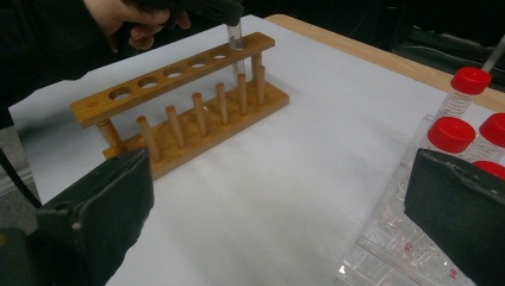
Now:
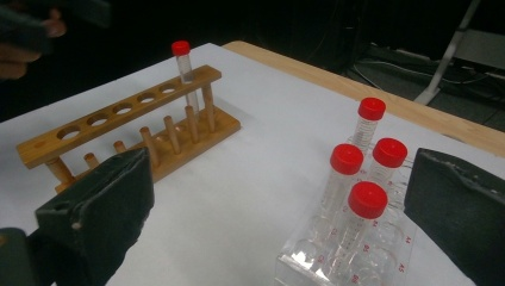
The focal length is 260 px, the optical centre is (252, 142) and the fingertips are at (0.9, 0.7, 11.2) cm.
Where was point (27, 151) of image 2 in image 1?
[81, 110]
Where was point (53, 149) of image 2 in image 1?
[104, 110]
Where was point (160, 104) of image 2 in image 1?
[210, 70]
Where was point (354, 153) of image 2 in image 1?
[463, 127]
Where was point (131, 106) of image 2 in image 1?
[182, 71]
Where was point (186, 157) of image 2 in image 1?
[233, 130]
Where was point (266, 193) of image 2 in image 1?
[320, 173]
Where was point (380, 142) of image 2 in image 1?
[493, 117]
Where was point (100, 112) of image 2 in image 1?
[151, 75]
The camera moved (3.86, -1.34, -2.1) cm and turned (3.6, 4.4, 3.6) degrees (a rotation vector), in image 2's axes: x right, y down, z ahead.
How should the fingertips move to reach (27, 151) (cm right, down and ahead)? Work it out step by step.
In image 1: (81, 110)
Lens distortion: small
With the camera's turn undone = (81, 110) rotated by (-3.6, -4.4, -3.6) degrees = (50, 137)
Parallax in x = 50 − 27 = 23 px
Pixels from centre = 50 − 252 = -202 px
Depth = (focal length × move right − pixels from centre × move ahead) ÷ parallax = (260 × 3.86 − (-202) × (-2.1)) ÷ 23 = (1003.6 − 424.2) ÷ 23 = 579.4 ÷ 23 = 25.2 cm
Right of the camera ≈ -22.0 cm
Down from the camera ≈ 0.9 cm
From the fingertips = (right, down, depth) − fingertips = (-22.0, 0.9, 25.2) − (0.9, 0.7, 11.2) = (-22.9, 0.2, 14.0) cm
If I closed now, would that point be between the fingertips? no
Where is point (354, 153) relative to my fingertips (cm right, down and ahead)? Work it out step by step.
In image 1: (463, 127)
Lens distortion: small
With the camera's turn undone = (463, 127) rotated by (-3.6, -4.4, -3.6) degrees = (430, 132)
Parallax in x = 430 − 354 = 76 px
Pixels from centre = 430 − 252 = 178 px
Depth = (focal length × move right − pixels from centre × move ahead) ÷ parallax = (260 × 3.86 − 178 × (-2.1)) ÷ 76 = (1003.6 − (-373.8)) ÷ 76 = 1377.4 ÷ 76 = 18.1 cm
Right of the camera = (x − centre x) × depth ÷ focal length = (354 − 252) × 18.1 ÷ 260 = 7.1 cm
Down from the camera = (y − centre y) × depth ÷ focal length = (153 − 142) × 18.1 ÷ 260 = 0.8 cm
From the fingertips = (right, down, depth) − fingertips = (7.1, 0.8, 18.1) − (0.9, 0.7, 11.2) = (6.2, 0.1, 6.9) cm
If I closed now, would that point be between the fingertips? no
